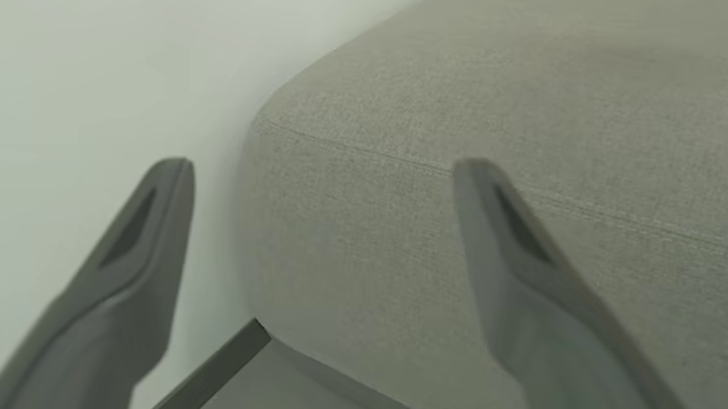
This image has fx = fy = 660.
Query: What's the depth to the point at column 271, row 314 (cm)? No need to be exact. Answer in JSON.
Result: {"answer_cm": 63}
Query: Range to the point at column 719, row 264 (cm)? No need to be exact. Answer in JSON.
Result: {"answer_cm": 38}
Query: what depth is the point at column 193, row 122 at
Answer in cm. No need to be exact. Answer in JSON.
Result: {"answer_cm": 59}
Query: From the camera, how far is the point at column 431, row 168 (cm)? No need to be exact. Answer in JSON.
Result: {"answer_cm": 47}
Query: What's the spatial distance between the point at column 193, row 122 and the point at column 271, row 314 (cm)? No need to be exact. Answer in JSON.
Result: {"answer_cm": 19}
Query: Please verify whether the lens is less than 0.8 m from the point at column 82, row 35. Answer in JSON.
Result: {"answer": true}
